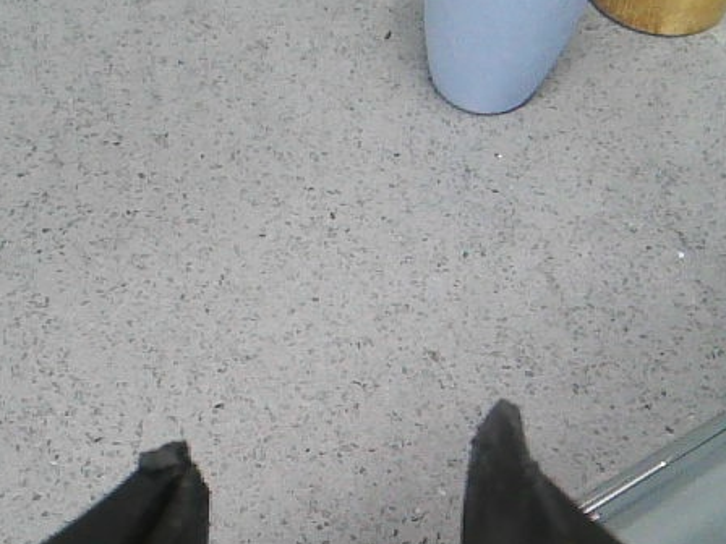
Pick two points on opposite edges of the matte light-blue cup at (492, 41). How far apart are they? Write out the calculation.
True span ≈ 6.3 cm
Edge pixels: (427, 41), (567, 41)
Apparent span = 567 - 427 = 140 px
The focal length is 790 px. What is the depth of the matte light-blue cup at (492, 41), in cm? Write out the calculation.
Depth = focal length * true span / apparent span = 790 * 6.3 / 140 = 35.5 cm
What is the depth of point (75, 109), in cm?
38.5
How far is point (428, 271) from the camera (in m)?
0.347
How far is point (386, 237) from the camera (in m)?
0.355
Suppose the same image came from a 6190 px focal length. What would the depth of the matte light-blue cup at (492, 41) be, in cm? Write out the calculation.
Depth = focal length * true span / apparent span = 6190 * 6.3 / 140 = 278.6 cm
